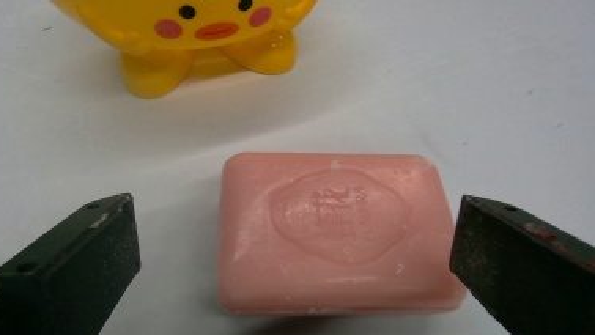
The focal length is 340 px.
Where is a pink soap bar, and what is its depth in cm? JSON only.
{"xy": [336, 222], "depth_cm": 10.6}
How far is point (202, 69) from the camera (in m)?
0.173
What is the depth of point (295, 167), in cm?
11.5
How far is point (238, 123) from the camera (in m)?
0.158
